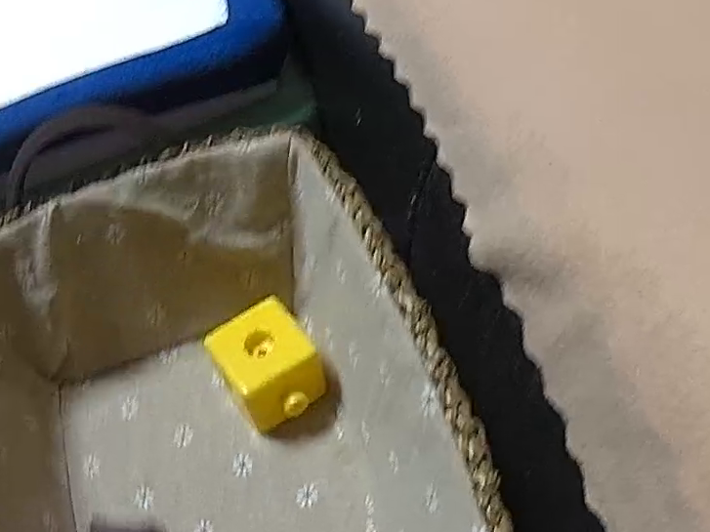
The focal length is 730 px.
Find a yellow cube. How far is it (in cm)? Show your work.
Location: (267, 362)
Edges: (239, 314), (303, 417)
Apparent size = sqrt((303 - 239)^2 + (417 - 314)^2) = 121 px
True size ≈ 5.0 cm
Distance = focal length * true size / apparent size = 730 * 5.0 / 121 = 30.2 cm
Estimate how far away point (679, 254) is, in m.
0.175
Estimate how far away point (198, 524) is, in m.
0.296
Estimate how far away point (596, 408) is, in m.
0.185
